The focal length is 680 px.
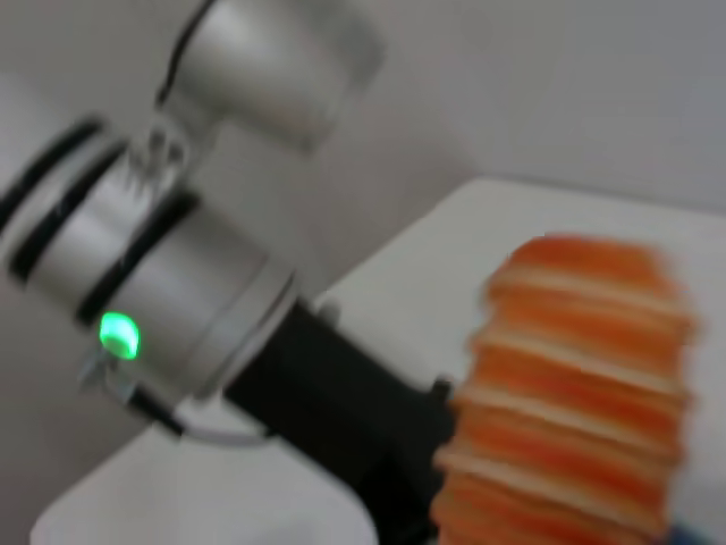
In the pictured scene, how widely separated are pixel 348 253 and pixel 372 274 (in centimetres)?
25.8

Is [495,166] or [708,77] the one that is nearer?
[708,77]

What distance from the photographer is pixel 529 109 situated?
0.63 m

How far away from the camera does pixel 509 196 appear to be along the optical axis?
2.383 feet

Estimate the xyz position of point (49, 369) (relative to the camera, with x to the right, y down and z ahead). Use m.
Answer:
(-0.464, 0.138, 1.002)

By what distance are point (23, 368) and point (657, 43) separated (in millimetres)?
914

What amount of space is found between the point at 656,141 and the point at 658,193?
0.188 ft

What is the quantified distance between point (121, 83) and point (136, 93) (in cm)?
2.2

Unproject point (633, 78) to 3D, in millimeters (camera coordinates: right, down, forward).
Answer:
(191, -142, 504)

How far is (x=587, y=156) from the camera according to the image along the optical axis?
61.1cm

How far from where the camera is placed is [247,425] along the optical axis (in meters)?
0.62

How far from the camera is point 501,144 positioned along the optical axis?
70.2 centimetres

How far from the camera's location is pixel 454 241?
0.71m

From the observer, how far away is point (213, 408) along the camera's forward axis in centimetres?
67.0

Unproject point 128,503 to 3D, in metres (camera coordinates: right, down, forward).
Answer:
(-0.212, 0.201, 0.609)

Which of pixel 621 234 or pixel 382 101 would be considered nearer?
pixel 621 234

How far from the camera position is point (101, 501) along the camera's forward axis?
63.5 cm

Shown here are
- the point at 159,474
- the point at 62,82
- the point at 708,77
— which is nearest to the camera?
the point at 708,77

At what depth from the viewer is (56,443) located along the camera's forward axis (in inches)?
41.88

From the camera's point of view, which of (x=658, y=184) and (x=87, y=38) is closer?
(x=658, y=184)

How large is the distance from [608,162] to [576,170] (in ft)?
0.15

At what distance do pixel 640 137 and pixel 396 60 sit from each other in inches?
11.31

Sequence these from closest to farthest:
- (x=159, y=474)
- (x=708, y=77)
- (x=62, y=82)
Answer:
(x=708, y=77) → (x=159, y=474) → (x=62, y=82)
